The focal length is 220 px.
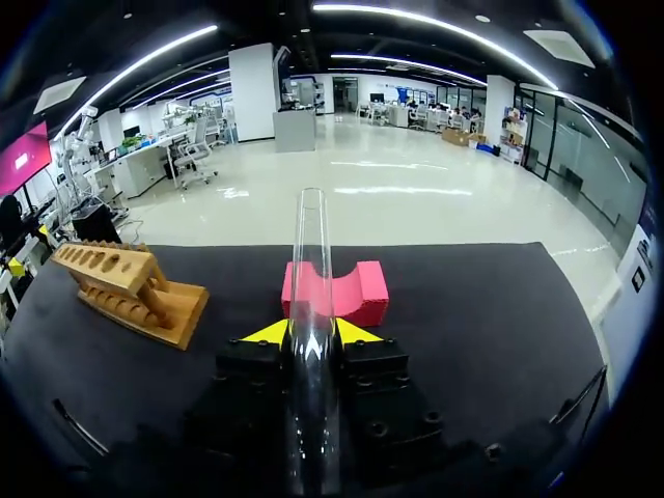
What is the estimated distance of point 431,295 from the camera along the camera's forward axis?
0.19m

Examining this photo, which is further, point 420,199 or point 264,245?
point 420,199

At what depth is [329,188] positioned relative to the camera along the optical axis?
2318mm

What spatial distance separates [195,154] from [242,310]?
10.364ft

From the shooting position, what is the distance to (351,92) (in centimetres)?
521.9

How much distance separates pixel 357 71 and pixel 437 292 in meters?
6.85

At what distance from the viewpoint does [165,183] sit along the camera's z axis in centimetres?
290.0

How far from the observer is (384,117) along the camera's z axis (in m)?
5.37

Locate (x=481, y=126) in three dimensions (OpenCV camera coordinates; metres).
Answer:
(4.406, -3.127, 4.068)

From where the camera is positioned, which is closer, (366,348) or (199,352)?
(366,348)

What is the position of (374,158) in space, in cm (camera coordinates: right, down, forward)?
(85.3, -129.0, 314.7)

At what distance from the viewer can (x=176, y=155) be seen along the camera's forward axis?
260.9 cm

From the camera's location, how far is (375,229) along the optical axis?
67.05 inches

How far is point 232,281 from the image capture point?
0.710ft

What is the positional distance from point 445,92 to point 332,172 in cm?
565.5

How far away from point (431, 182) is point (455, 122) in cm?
415.6

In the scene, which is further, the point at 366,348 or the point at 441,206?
the point at 441,206
